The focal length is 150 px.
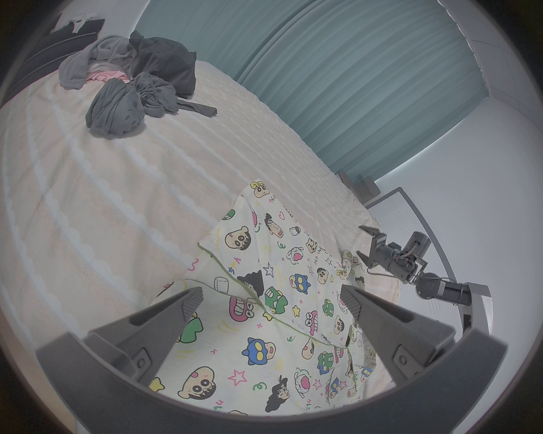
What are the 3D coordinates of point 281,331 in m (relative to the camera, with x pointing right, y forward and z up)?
(0.018, 0.205, -0.191)

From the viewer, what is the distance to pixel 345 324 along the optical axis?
30.8cm

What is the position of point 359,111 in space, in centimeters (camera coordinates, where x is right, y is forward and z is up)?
(80.7, 102.9, 96.4)

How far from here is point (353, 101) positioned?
978 millimetres

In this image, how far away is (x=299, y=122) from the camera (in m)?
1.220

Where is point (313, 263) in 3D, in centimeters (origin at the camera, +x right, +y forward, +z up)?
(11.0, 36.2, -12.0)

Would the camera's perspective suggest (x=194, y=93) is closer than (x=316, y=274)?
No

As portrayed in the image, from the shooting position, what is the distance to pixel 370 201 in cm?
136.4

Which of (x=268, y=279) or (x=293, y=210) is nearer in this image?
(x=268, y=279)

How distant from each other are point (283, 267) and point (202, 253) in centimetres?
16.2

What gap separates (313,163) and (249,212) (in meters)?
0.760

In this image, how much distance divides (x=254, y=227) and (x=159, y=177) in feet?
0.624

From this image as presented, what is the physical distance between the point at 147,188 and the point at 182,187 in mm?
59

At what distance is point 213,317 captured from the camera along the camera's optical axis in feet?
0.509

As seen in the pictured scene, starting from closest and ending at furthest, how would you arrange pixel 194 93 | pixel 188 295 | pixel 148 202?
1. pixel 188 295
2. pixel 148 202
3. pixel 194 93

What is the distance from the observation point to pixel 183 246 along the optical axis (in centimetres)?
18.4

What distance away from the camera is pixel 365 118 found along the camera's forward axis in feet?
3.468

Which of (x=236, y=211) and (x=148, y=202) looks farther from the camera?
(x=236, y=211)

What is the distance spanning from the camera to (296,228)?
0.379m

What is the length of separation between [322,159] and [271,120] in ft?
2.814

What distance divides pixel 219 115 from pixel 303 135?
3.600 ft

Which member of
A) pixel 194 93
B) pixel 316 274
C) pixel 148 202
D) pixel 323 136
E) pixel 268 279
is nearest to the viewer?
pixel 148 202

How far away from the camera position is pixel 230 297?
0.183 metres
